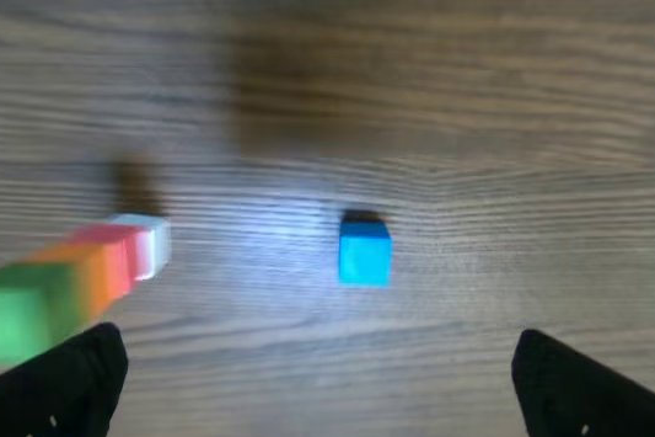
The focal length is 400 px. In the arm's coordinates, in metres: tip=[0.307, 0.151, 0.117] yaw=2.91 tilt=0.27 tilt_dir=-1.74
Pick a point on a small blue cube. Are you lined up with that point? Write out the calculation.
Small blue cube: at (364, 239)
Where the gripper would land: (325, 226)
Error right in the picture: about 0.020 m
Error up in the picture: about -0.001 m
Picture right, in the arm's axes = (cos(yaw), sin(yaw)) = (cos(2.91), sin(2.91)) = (-0.973, 0.230)
Picture up, in the arm's axes = (-sin(yaw), cos(yaw)) = (-0.230, -0.973)
Move = error right * picture right + error up * picture up = 0.020 * (-0.973, 0.230) + (-0.001) * (-0.230, -0.973) = (-0.019, 0.006) m
Target = tip + move = (0.307, 0.151) + (-0.019, 0.006) = (0.288, 0.157) m
Distance to move = sqrt((-0.019)^2 + 0.006^2) = 0.01992 m
Lined up (within 0.02 m)? 0.01992 < 0.02, so yes
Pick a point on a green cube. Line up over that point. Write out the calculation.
Green cube: at (15, 314)
Where the gripper would land: (325, 226)
Error right in the picture: about -0.097 m
Error up in the picture: about -0.006 m
Picture right, in the arm's axes = (cos(yaw), sin(yaw)) = (cos(2.91), sin(2.91)) = (-0.973, 0.230)
Picture up, in the arm's axes = (-sin(yaw), cos(yaw)) = (-0.230, -0.973)
Move = error right * picture right + error up * picture up = -0.097 * (-0.973, 0.230) + (-0.006) * (-0.230, -0.973) = (0.096, -0.016) m
Target = tip + move = (0.307, 0.151) + (0.096, -0.016) = (0.403, 0.135) m
Distance to move = sqrt(0.096^2 + (-0.016)^2) = 0.097 m
Lined up before the move (within 0.02 m)? 0.097 >= 0.02, so no
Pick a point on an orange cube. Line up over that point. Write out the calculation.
Orange cube: at (86, 256)
Where the gripper would land: (325, 226)
Error right in the picture: about -0.093 m
Error up in the picture: about 0.003 m
Picture right, in the arm's axes = (cos(yaw), sin(yaw)) = (cos(2.91), sin(2.91)) = (-0.973, 0.230)
Picture up, in the arm's axes = (-sin(yaw), cos(yaw)) = (-0.230, -0.973)
Move = error right * picture right + error up * picture up = -0.093 * (-0.973, 0.230) + 0.003 * (-0.230, -0.973) = (0.090, -0.024) m
Target = tip + move = (0.307, 0.151) + (0.090, -0.024) = (0.397, 0.127) m
Distance to move = sqrt(0.090^2 + (-0.024)^2) = 0.093 m
Lined up before the move (within 0.02 m)? 0.093 >= 0.02, so no
